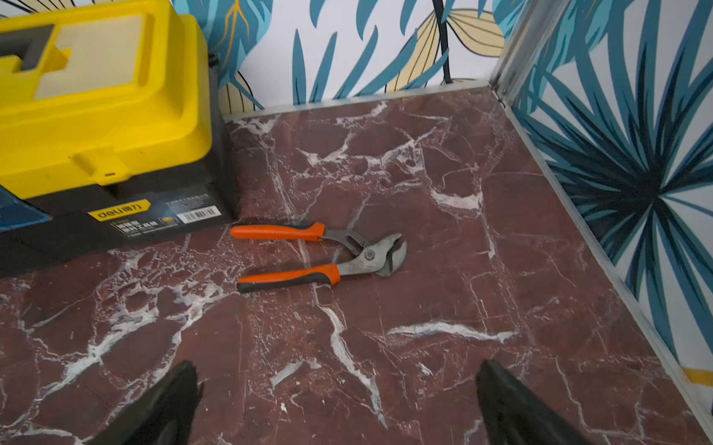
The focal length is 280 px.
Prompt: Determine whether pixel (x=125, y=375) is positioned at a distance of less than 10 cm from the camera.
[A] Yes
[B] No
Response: [B]

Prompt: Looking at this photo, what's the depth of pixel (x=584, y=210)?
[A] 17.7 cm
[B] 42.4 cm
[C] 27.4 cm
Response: [B]

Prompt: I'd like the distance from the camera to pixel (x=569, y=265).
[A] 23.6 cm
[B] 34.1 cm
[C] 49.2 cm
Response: [B]

